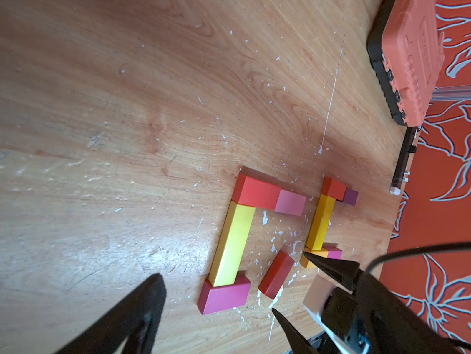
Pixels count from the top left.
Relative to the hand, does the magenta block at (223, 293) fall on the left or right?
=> Left!
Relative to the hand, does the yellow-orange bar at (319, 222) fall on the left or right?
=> Right!
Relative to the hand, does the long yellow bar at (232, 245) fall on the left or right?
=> Left!
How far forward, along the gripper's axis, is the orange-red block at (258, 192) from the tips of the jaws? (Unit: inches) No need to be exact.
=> 5 inches forward.
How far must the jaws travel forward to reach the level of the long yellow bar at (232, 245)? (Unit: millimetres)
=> Estimated 102 millimetres.
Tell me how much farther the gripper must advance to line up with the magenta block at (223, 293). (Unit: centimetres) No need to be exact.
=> 8 centimetres.
